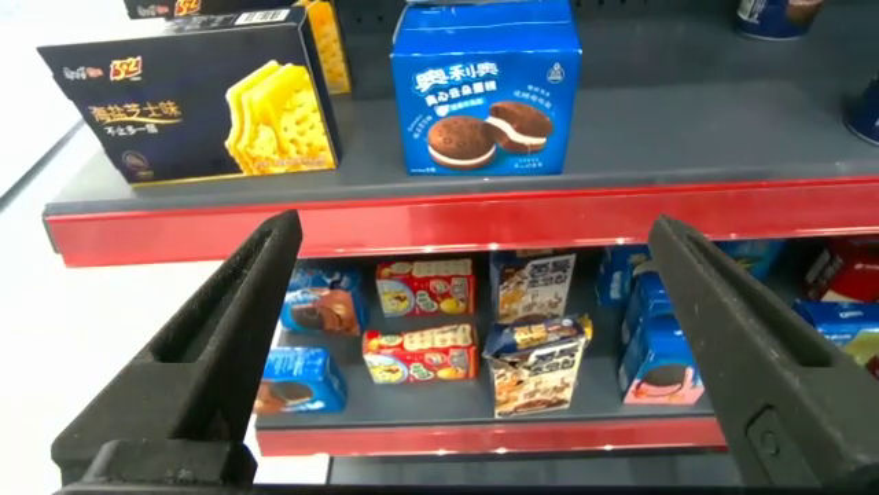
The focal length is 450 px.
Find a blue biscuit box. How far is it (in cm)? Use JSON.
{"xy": [484, 57], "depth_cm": 25.6}
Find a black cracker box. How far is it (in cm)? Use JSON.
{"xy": [199, 96], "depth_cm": 28.9}
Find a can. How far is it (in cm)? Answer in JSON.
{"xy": [771, 19], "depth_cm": 42.8}
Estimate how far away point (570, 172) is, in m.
0.307
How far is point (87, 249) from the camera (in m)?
0.327
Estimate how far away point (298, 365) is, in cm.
57.1
